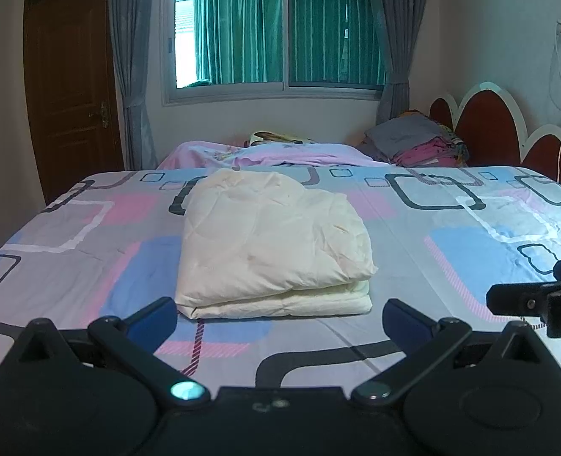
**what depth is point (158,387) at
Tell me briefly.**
I'd say 0.06 meters.

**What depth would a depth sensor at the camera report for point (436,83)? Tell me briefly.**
That's 2.13 meters.

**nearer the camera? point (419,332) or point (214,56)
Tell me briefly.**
The nearer one is point (419,332).

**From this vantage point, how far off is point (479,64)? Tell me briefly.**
1.61 meters, roughly.

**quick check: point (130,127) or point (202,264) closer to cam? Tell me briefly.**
Point (202,264) is in front.

